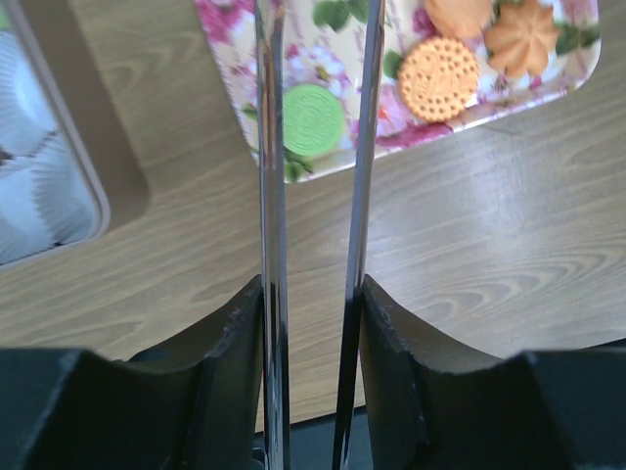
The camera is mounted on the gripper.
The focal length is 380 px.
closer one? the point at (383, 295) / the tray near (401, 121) the point at (383, 295)
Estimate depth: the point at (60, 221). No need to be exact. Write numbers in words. two hundred sixty millimetres
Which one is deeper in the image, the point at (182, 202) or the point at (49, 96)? the point at (182, 202)
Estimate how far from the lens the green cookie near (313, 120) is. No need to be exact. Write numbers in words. two hundred forty-two millimetres
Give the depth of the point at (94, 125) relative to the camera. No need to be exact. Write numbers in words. two hundred thirty-one millimetres
